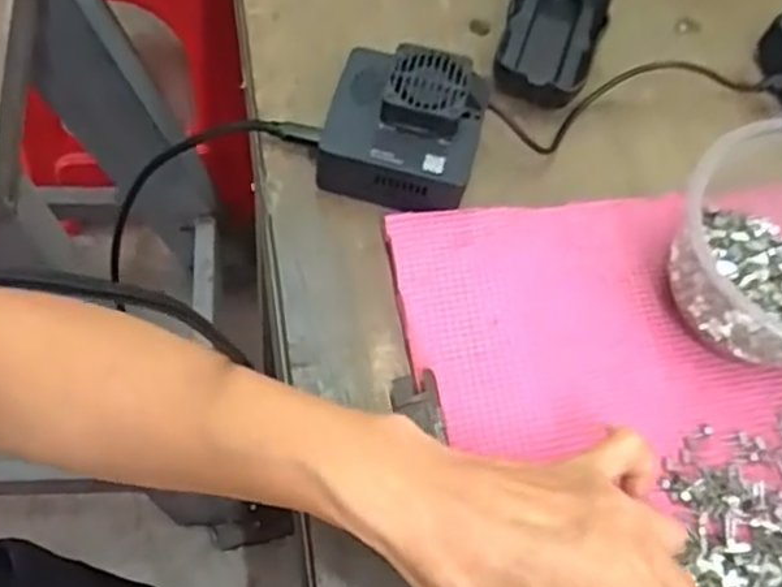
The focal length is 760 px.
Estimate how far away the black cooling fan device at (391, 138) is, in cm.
39.7
